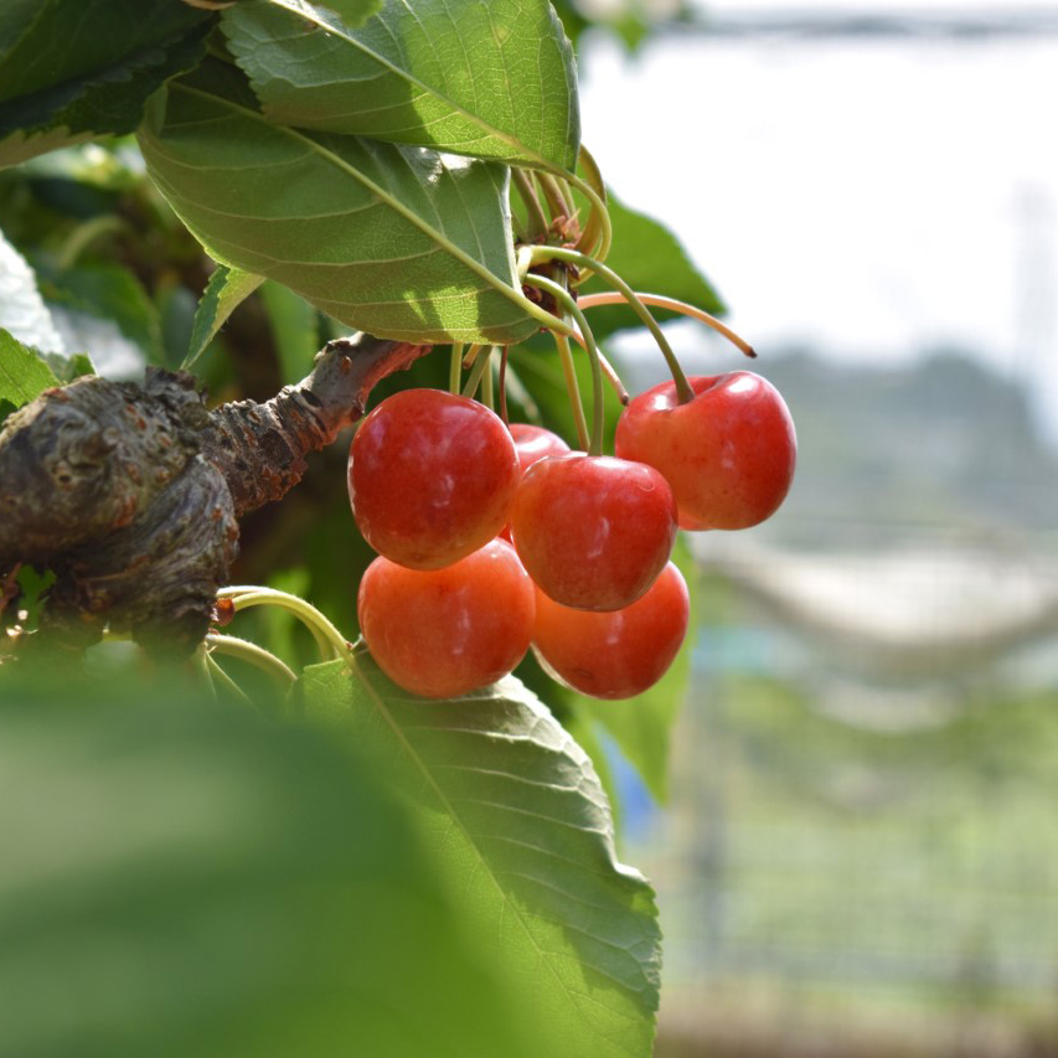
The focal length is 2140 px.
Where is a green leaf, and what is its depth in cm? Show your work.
Pixel: (340, 216)
Endpoints: (143, 127), (537, 313)
Size in pixels = sqrt((537 - 143)^2 + (313 - 127)^2) = 436 px
True size ≈ 5.2 cm
Depth = focal length * true size / size in pixels = 2140 * 5.2 / 436 = 25.5 cm
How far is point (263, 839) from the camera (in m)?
0.148
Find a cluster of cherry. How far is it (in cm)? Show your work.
Pixel: (550, 531)
Endpoints: (360, 587), (795, 457)
Size in pixels = sqrt((795 - 360)^2 + (587 - 457)^2) = 454 px
True size ≈ 5.8 cm
Depth = focal length * true size / size in pixels = 2140 * 5.8 / 454 = 27.3 cm
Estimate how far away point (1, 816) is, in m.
0.149
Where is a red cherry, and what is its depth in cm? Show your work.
Pixel: (431, 478)
Endpoints: (408, 567), (453, 395)
Size in pixels = sqrt((453 - 408)^2 + (567 - 395)^2) = 178 px
True size ≈ 2.2 cm
Depth = focal length * true size / size in pixels = 2140 * 2.2 / 178 = 26.4 cm
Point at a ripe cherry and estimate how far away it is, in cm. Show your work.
Pixel: (716, 447)
Endpoints: (625, 408), (791, 480)
Size in pixels = sqrt((791 - 625)^2 + (480 - 408)^2) = 181 px
True size ≈ 2.4 cm
Depth = focal length * true size / size in pixels = 2140 * 2.4 / 181 = 28.4 cm
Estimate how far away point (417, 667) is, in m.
0.278
